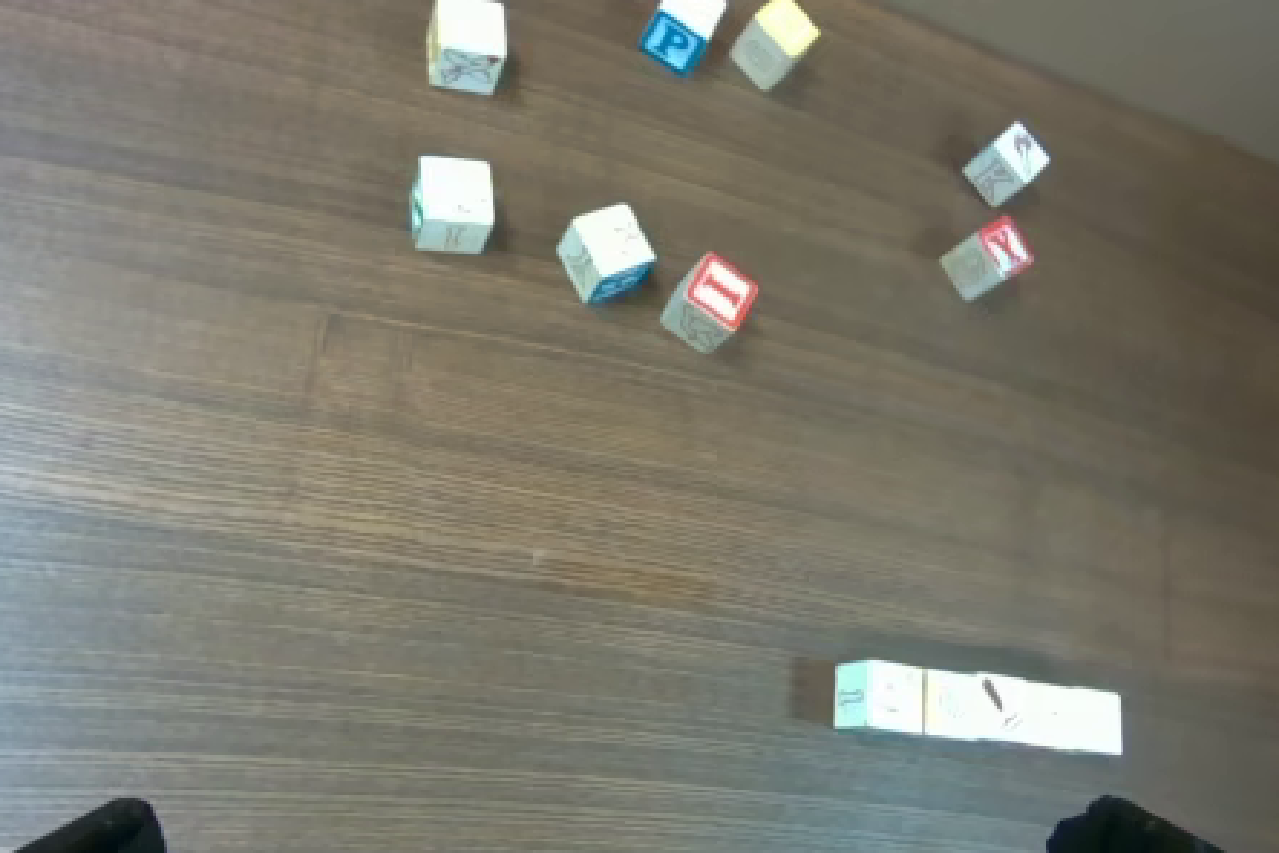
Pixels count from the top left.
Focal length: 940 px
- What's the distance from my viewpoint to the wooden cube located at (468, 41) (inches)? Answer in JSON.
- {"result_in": 16.6}
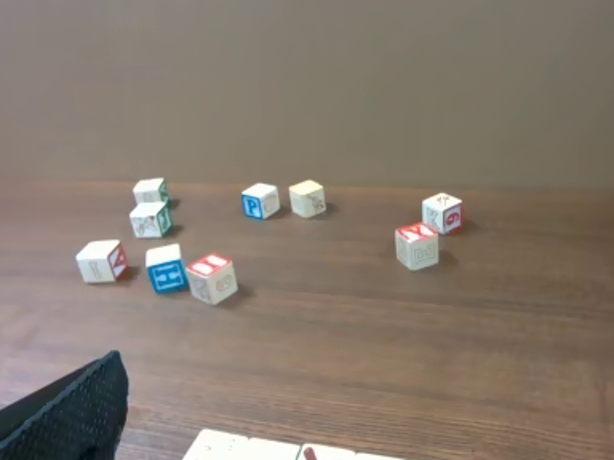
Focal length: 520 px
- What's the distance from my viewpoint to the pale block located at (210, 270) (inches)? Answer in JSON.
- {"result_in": 17.3}
